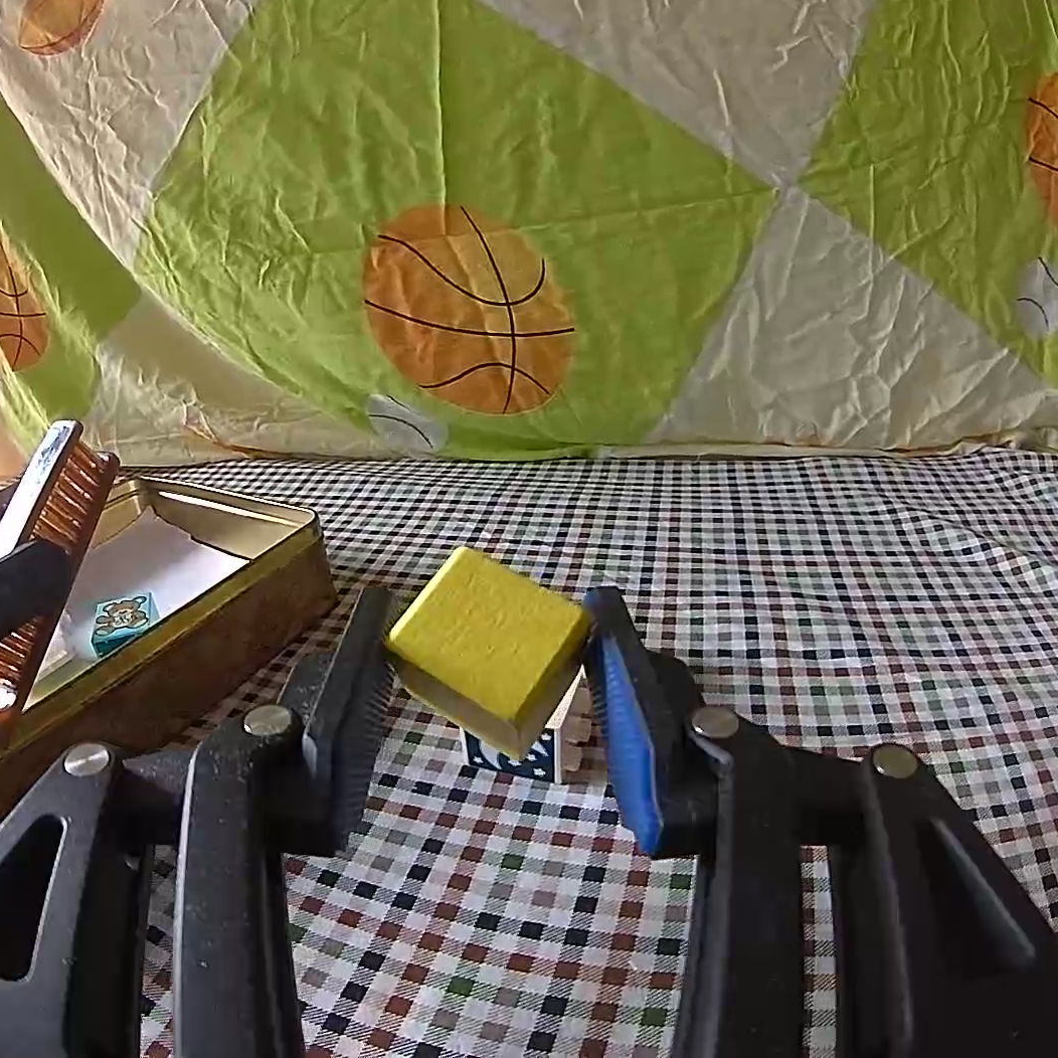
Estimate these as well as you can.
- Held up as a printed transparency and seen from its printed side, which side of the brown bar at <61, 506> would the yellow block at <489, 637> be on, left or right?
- Right.
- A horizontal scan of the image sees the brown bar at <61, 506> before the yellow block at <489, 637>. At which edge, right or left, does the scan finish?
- Right.
